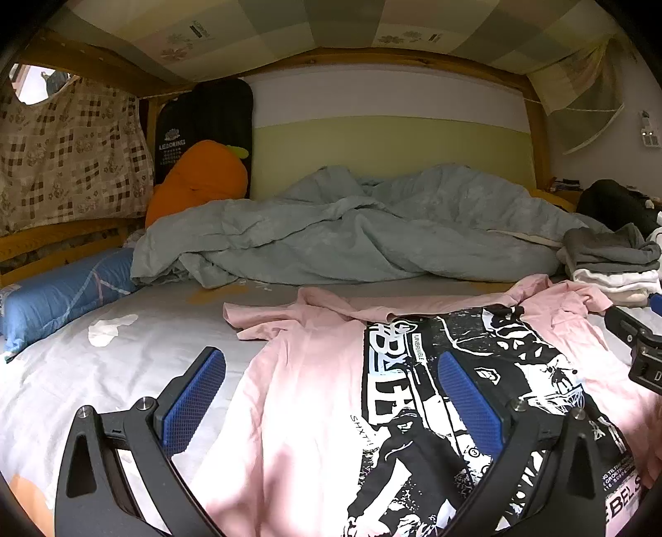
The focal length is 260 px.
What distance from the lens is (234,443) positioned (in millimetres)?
146

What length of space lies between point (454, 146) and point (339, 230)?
2.691 ft

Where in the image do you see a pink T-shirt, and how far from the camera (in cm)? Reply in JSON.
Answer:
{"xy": [305, 393], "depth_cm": 20.8}

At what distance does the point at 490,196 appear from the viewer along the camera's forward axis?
66.2 centimetres

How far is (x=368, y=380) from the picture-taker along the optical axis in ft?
0.73

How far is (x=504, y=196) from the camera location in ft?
2.08

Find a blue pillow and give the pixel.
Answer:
[61,297]

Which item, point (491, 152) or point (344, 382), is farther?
point (491, 152)

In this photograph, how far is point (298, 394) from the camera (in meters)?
0.21

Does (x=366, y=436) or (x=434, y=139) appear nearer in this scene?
(x=366, y=436)

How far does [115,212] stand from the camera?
2.211 ft

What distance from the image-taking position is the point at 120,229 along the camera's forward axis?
78.3cm

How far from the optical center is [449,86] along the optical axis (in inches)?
33.93

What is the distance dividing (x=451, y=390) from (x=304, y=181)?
937 mm

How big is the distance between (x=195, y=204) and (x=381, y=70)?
0.99 m

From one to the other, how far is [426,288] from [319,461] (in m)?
0.39

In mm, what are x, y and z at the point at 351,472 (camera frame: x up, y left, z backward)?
(-126, -14, -128)

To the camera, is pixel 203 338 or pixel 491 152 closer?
pixel 203 338

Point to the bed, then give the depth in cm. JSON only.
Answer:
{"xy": [123, 372], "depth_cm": 21.9}

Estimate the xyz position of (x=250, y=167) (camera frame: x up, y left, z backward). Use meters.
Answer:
(0.478, 0.345, -1.003)

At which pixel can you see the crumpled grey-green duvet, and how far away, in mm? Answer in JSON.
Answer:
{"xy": [352, 231], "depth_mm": 556}
